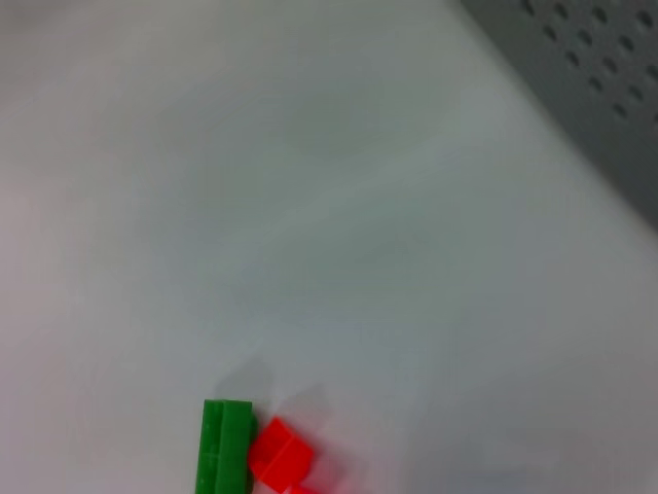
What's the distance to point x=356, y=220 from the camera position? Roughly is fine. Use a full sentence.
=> Point x=356, y=220 lies at roughly 21 centimetres from the camera.
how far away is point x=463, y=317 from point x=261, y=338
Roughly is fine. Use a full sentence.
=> A straight line from point x=261, y=338 to point x=463, y=317 would be 7 centimetres long.
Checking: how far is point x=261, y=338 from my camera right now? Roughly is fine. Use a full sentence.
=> The distance between the lens and point x=261, y=338 is 21 centimetres.
